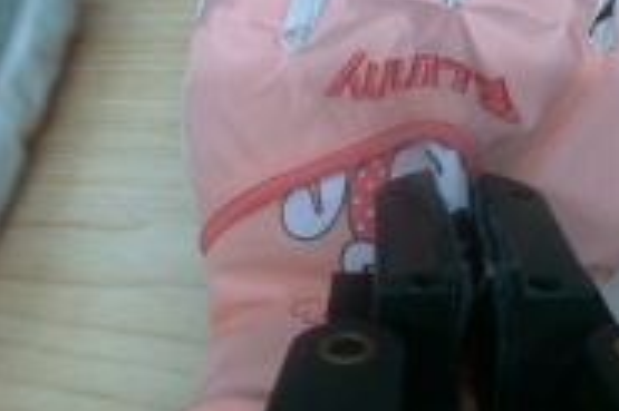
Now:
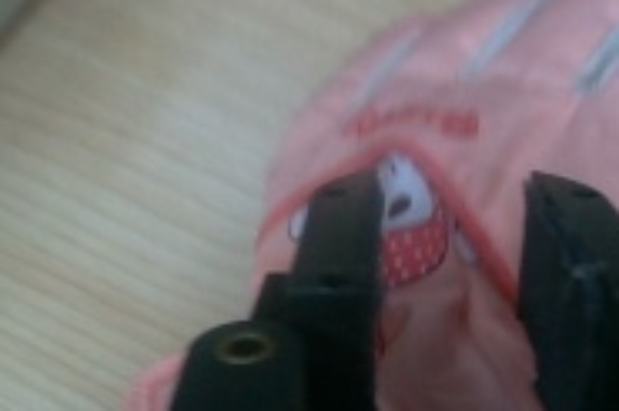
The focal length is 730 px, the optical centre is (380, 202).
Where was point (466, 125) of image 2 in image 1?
moved
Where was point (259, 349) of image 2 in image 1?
on the gripper
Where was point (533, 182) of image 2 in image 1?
moved
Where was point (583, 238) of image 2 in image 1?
on the gripper
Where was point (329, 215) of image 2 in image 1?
on the gripper
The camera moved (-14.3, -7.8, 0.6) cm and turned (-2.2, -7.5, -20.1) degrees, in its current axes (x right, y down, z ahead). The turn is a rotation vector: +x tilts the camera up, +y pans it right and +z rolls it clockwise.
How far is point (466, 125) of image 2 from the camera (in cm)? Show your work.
Match in image 1: it moved, so can't triangulate
Depth by eye ≈ 11.9 cm
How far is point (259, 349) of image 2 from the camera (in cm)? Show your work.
Match in image 1: it moves with the camera, so can't triangulate
Depth by eye ≈ 7.2 cm
